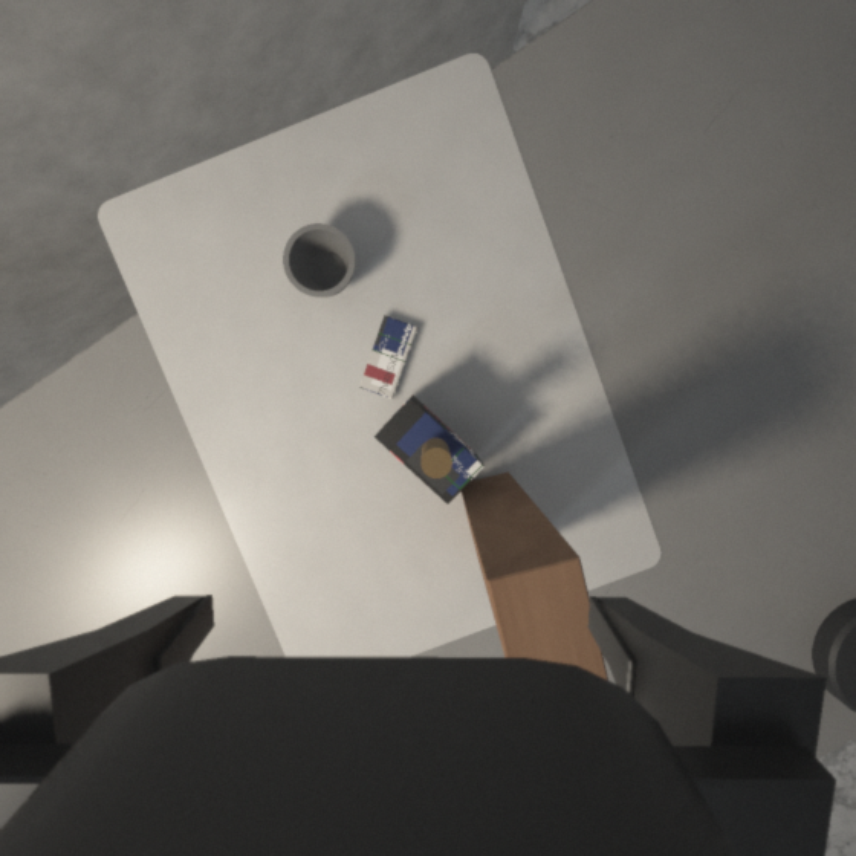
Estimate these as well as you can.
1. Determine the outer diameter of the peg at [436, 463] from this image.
1.7 cm.
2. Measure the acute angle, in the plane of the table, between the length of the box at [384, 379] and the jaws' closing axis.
71 deg.
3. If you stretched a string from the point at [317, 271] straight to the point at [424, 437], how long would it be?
14.9 cm.
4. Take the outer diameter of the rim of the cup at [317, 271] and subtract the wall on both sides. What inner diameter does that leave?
4.0 cm.
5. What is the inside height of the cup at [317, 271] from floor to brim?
3.3 cm.
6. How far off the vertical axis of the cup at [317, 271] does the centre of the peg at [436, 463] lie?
14.6 cm.
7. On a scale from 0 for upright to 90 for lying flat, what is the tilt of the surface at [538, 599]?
90 deg.
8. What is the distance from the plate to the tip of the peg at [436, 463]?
4.9 cm.
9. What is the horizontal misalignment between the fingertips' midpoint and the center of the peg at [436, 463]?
1.0 cm.
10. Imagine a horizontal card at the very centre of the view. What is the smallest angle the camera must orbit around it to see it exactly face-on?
5 deg.
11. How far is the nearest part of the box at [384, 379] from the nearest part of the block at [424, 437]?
0.8 cm.
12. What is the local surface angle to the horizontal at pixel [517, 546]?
90 deg.
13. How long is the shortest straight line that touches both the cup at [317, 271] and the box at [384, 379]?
3.2 cm.
